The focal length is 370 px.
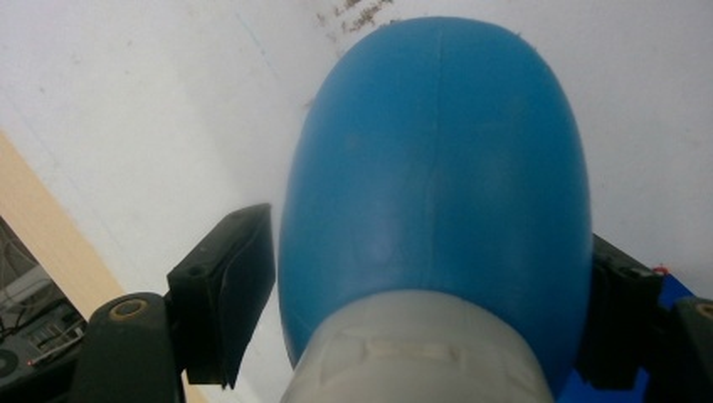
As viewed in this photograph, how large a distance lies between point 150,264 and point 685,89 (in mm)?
352

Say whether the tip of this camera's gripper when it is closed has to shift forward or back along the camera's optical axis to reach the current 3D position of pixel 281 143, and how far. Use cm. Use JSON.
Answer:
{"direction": "forward", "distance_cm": 11.2}

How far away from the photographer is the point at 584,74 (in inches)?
7.24

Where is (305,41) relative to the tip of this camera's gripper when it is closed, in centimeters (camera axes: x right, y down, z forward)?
(-3.8, -9.7, 8.9)

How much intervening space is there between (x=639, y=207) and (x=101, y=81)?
33.2 centimetres

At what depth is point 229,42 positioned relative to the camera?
0.21 m

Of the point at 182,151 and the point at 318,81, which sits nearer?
the point at 318,81

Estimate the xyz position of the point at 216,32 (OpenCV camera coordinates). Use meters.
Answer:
(-0.081, -0.098, 0.209)

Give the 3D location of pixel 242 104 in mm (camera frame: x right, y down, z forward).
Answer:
(-69, -59, 221)

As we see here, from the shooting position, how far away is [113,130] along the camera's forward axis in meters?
0.24

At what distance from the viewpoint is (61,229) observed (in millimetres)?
285

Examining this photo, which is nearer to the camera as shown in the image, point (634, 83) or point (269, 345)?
point (634, 83)

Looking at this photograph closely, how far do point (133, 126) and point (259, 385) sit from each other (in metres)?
0.22

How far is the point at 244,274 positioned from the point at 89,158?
0.791ft

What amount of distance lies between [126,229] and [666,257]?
14.00 inches

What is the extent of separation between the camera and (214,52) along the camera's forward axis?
0.21 meters

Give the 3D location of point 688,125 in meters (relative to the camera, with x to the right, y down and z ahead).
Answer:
(0.168, -0.039, 0.183)

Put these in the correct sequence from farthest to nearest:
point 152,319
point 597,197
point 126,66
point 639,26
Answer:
point 126,66
point 597,197
point 639,26
point 152,319

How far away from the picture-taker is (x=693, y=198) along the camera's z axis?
19.5cm

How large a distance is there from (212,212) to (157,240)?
0.06m

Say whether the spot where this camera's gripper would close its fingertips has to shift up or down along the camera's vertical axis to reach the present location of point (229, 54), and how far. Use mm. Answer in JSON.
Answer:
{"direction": "up", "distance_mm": 94}

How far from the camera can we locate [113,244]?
0.28m

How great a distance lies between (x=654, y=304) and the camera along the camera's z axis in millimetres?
71

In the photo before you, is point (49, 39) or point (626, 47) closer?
point (626, 47)

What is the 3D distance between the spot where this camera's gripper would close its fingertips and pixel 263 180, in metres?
0.14

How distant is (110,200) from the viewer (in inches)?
10.42

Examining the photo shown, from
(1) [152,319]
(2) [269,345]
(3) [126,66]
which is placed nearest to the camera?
(1) [152,319]
